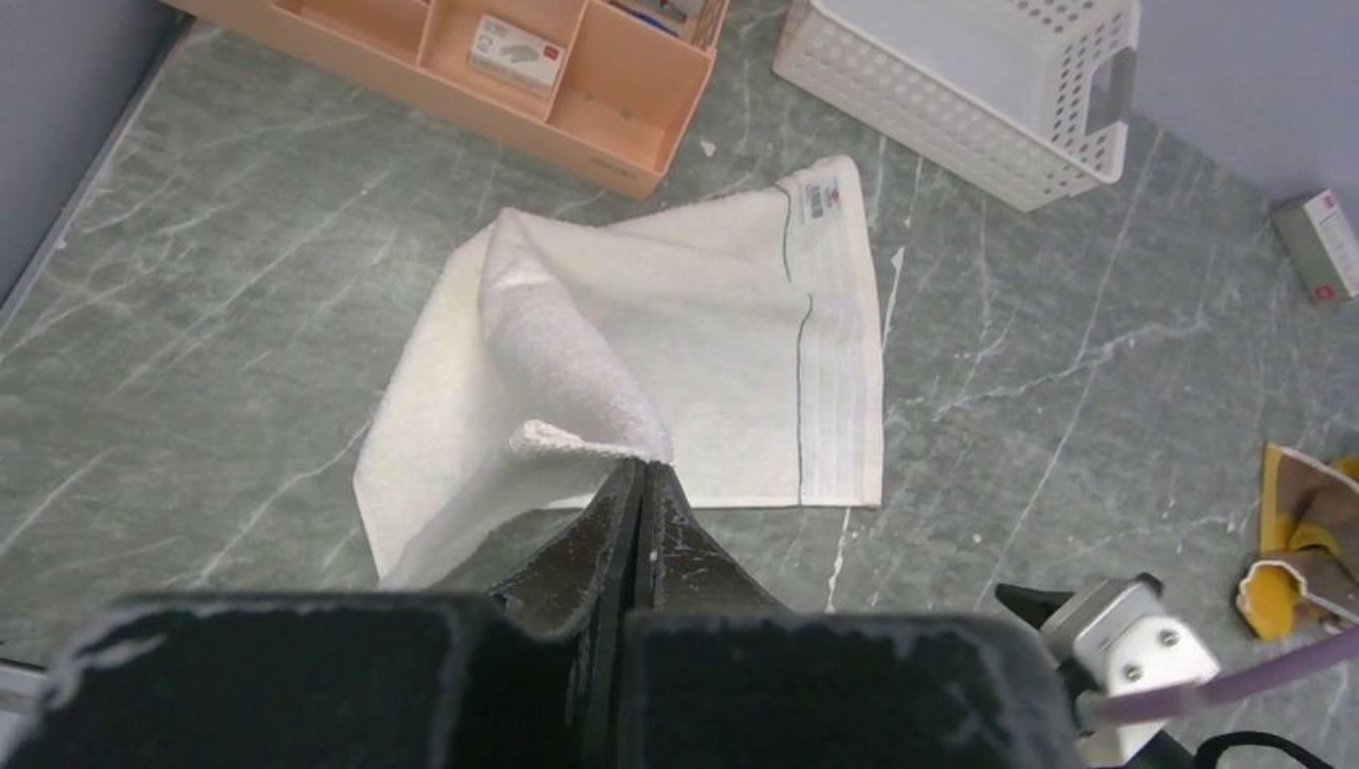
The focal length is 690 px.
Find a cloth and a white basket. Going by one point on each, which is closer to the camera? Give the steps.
Cloth: pixel (1300, 585), depth ≈ 61.2 cm
White basket: pixel (898, 76), depth ≈ 50.6 cm
Depths: 50.6 < 61.2
Closer: white basket
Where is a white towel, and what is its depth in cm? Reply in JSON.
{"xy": [657, 332], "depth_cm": 47.5}
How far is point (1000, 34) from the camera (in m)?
0.642
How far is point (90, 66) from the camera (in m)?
0.379
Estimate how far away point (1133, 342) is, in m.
0.636
